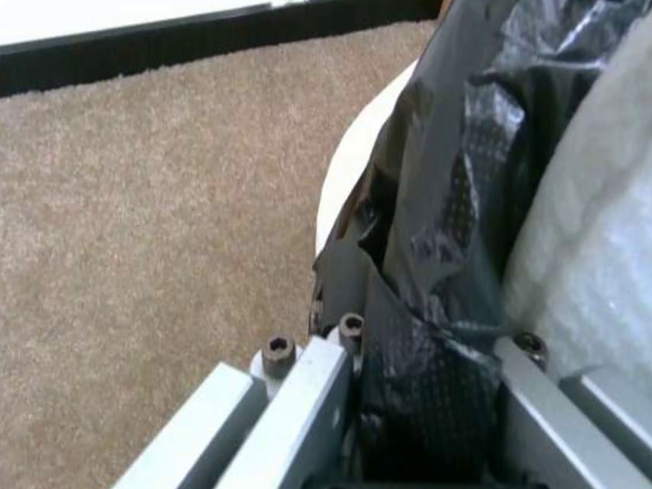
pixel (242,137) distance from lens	49cm
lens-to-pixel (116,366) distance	38cm
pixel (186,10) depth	49cm
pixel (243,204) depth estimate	46cm
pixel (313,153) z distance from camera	50cm
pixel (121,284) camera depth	41cm
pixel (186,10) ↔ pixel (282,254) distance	27cm
